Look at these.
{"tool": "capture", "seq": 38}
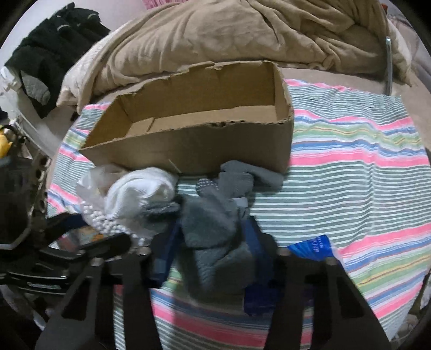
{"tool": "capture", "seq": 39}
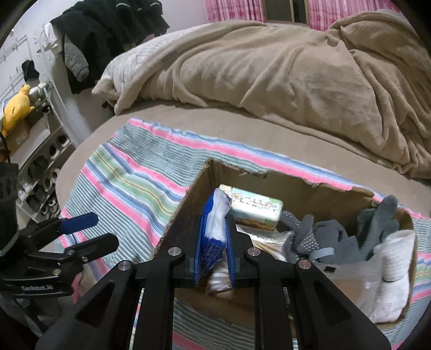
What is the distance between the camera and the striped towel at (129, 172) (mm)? 296 millimetres
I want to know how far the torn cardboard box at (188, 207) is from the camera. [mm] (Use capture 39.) 151 millimetres
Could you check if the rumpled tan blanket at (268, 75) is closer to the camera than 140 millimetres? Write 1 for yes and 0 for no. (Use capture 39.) 0
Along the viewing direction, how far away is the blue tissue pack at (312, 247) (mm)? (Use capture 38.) 100 millimetres
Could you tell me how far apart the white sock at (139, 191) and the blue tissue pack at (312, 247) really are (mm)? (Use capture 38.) 139 millimetres
